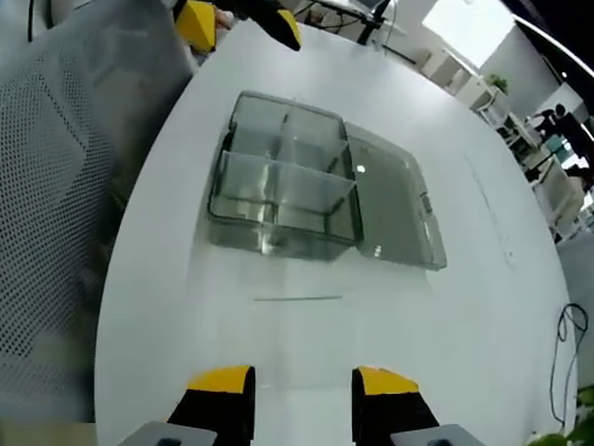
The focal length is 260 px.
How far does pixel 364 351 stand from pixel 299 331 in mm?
62

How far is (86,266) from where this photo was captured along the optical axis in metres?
0.154

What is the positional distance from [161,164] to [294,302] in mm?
182

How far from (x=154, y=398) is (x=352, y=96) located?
0.502 meters

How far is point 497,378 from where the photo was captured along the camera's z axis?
221 mm

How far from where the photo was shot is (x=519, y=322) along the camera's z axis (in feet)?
0.960

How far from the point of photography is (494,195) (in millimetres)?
466

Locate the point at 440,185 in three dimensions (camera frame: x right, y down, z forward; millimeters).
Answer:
(234, -68, 371)

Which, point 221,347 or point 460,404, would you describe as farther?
point 460,404

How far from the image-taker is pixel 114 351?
5.22 inches

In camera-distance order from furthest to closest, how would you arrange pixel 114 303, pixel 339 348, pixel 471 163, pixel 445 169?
1. pixel 471 163
2. pixel 445 169
3. pixel 339 348
4. pixel 114 303

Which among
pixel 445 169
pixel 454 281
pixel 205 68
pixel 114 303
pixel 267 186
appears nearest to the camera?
pixel 114 303

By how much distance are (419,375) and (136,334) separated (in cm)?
25.2

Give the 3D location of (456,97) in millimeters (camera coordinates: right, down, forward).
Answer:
(2353, -1993, 2984)

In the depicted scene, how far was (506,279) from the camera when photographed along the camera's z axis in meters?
0.327

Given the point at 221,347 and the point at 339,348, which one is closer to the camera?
the point at 221,347

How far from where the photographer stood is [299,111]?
0.265 m

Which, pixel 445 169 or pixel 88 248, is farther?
pixel 445 169

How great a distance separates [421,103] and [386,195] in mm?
471

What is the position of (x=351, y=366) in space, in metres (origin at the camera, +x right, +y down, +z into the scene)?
(0.045, 0.118, 0.183)

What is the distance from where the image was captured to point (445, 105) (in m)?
0.662

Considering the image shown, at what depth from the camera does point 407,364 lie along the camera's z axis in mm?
199

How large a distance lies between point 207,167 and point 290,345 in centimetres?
18.1
